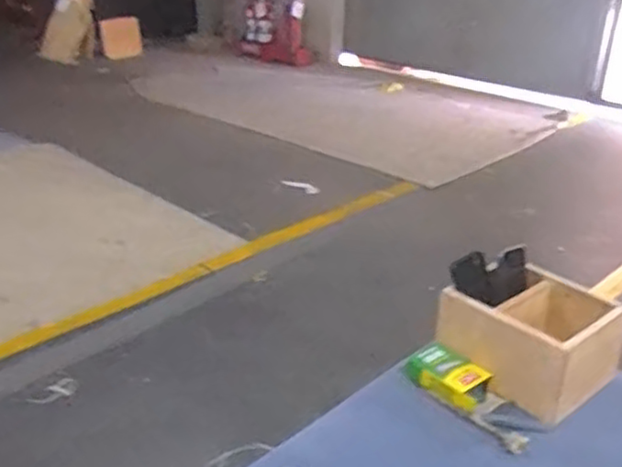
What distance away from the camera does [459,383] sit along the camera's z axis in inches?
41.20

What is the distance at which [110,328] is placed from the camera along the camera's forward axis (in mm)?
2550

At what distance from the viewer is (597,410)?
1025 mm

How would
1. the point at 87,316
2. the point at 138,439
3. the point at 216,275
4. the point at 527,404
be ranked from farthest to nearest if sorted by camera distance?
the point at 216,275, the point at 87,316, the point at 138,439, the point at 527,404

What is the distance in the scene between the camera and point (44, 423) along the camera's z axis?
2.146m

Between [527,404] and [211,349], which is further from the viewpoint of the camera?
[211,349]

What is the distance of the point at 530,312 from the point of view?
1.091 meters

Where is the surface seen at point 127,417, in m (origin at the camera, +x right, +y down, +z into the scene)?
(-0.585, 0.590, 2.183)

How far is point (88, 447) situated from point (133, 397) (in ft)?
0.648

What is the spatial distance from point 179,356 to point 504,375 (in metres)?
1.461

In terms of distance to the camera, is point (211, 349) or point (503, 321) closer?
point (503, 321)

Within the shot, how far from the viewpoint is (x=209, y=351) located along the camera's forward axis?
7.513ft

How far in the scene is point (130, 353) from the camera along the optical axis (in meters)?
2.330

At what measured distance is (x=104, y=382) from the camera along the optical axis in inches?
87.34

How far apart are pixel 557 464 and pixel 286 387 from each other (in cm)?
146.4

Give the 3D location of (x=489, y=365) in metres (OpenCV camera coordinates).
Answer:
(0.271, 0.201, 1.050)

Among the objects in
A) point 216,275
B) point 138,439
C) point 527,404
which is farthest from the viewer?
point 216,275

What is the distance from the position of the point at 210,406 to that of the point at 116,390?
0.310 metres

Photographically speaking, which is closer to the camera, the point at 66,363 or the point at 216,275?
the point at 66,363

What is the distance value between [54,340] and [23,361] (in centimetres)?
14.7

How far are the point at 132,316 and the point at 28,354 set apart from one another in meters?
0.431

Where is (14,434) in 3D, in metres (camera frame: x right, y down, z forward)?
(-0.919, 0.622, 2.106)

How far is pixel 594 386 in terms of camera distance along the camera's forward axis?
1059 millimetres
